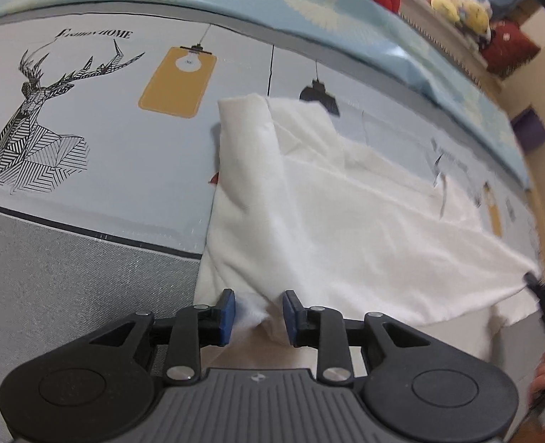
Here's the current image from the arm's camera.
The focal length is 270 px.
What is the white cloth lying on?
The grey printed sheet
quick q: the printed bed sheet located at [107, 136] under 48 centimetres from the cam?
yes
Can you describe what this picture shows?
My black gripper is at a rumpled white cloth spread over a grey sheet printed with a deer and tag shapes, with another gripper partly visible at the right edge.
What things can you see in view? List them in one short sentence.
I can see a white cloth, a grey printed sheet with a deer on it, my black gripper, and some blurry colourful objects in the top right corner.
